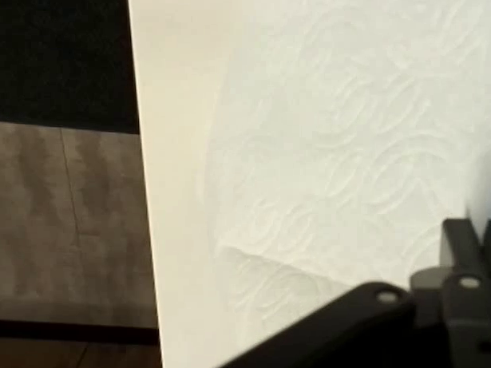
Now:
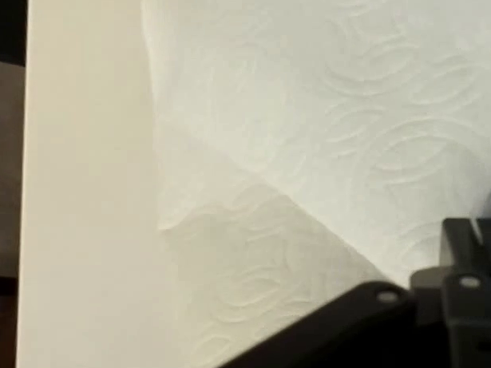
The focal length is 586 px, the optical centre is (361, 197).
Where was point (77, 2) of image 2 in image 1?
[175, 83]
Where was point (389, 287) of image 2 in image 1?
on the gripper
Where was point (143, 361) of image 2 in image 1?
out of view
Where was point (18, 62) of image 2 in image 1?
hidden
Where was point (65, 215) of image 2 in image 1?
[190, 278]
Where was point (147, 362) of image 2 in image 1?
out of view
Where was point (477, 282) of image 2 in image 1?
on the gripper
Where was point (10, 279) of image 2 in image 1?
hidden
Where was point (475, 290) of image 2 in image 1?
on the gripper
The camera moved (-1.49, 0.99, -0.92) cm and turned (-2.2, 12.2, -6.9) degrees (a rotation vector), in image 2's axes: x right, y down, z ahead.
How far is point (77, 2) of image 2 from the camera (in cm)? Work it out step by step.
Same point in image 1: (175, 83)
Lens distortion: small
Without the rotation = (175, 83) rotated by (2.2, -12.2, 6.9) degrees = (42, 15)
Parallax in x = 42 - 77 = -35 px
Pixels from centre = 42 - 361 = -319 px
Depth = (focal length * move right - pixels from centre * move ahead) / parallax = (586 * (-1.49) - (-319) * (-0.92)) / (-35) = (-873.14 - 293.48) / (-35) = -1166.62 / (-35) = 33.3 cm
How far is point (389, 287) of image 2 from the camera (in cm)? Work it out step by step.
Same point in image 1: it moves with the camera, so can't triangulate
Depth ≈ 12.3 cm
